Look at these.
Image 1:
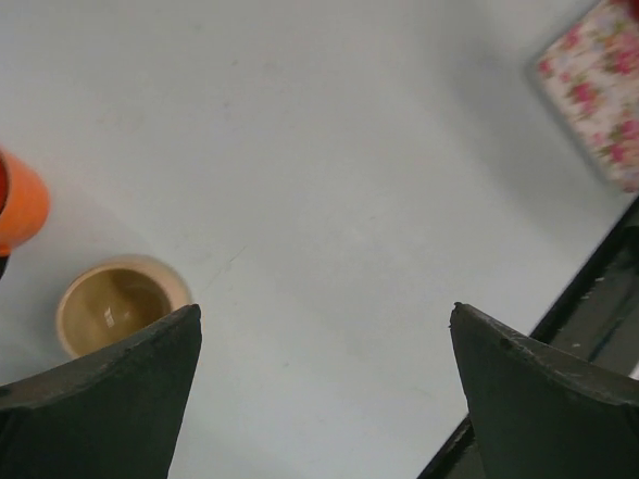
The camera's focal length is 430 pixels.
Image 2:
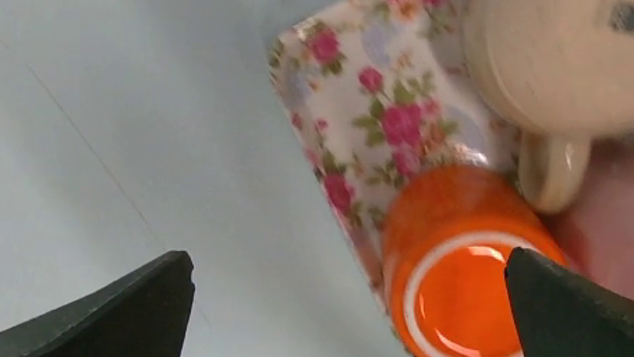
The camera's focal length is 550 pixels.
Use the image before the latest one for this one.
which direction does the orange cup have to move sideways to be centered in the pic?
Right.
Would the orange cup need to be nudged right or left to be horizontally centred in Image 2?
Left.
